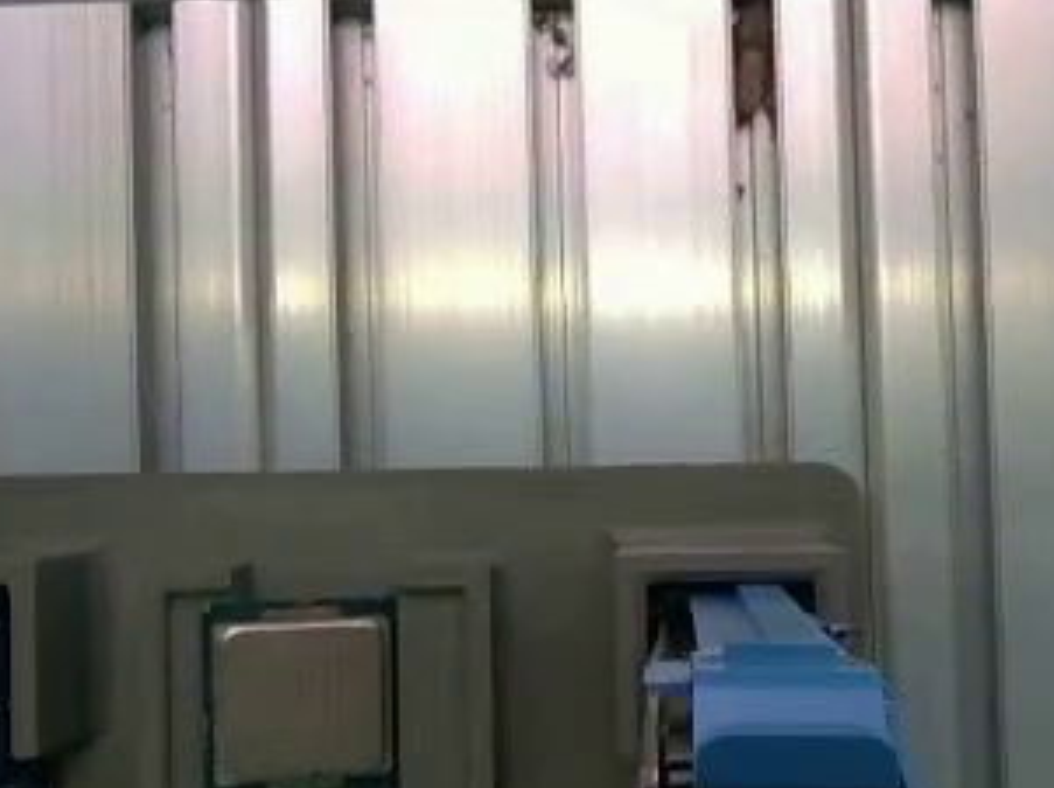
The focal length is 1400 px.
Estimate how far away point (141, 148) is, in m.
0.278
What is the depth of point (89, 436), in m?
0.274
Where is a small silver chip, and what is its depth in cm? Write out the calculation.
Position in the image: (302, 677)
Opposite edges: (211, 700), (390, 700)
Apparent size = 390 - 211 = 179 px
Real size ≈ 3.2 cm
Distance from the camera = focal length × real size / apparent size = 1400 × 3.2 / 179 = 25.0 cm
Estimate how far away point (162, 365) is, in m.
0.276
